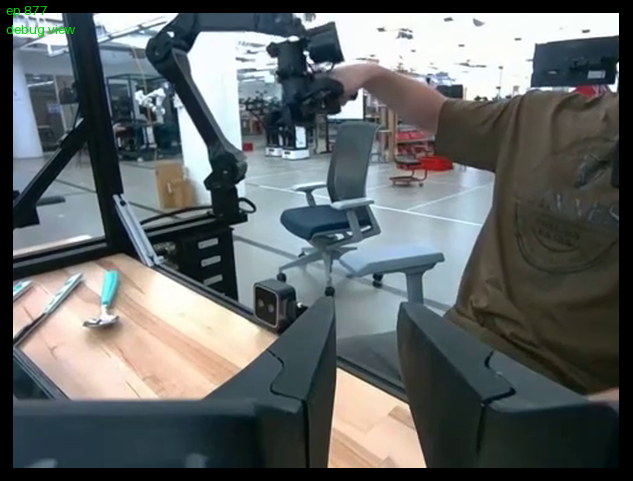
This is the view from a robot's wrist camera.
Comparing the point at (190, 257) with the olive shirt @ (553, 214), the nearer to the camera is the olive shirt @ (553, 214).
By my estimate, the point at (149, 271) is 654 mm from the camera.
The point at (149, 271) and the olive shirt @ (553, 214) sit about 598 mm from each other.
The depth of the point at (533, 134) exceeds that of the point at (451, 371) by 506 mm.
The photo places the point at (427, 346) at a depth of 81 mm.
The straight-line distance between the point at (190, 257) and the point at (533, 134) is 650 mm.
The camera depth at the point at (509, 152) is 595 mm.
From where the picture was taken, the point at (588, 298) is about 491 mm away.
